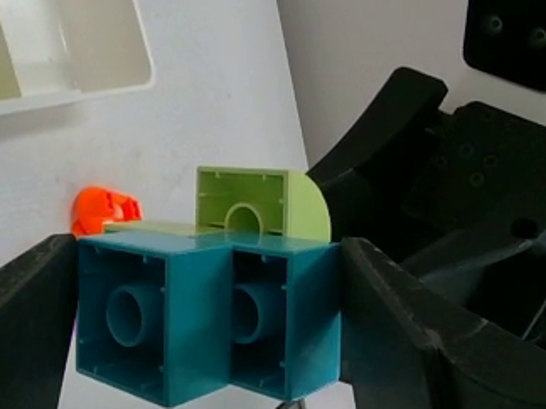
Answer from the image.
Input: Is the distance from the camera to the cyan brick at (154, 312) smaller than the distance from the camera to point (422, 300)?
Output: no
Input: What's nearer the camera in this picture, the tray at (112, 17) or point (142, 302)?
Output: point (142, 302)
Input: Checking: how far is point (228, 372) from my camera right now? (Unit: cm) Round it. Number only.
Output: 15
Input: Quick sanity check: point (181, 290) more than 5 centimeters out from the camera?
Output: yes
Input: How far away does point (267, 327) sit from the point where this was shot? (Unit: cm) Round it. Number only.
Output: 14
